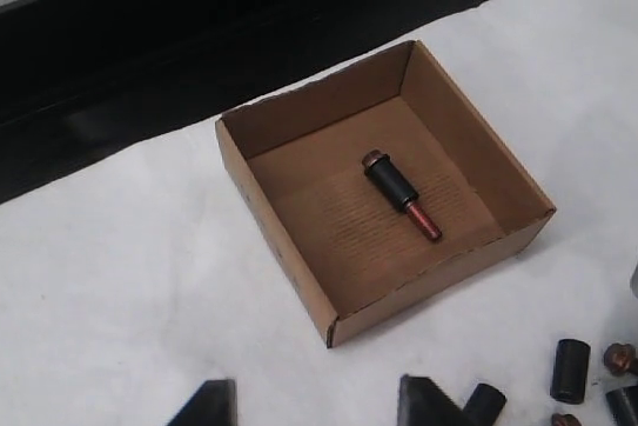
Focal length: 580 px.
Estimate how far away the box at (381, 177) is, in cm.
35.5
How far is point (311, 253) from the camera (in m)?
0.374
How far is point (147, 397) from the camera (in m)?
0.336
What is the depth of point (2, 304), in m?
0.360
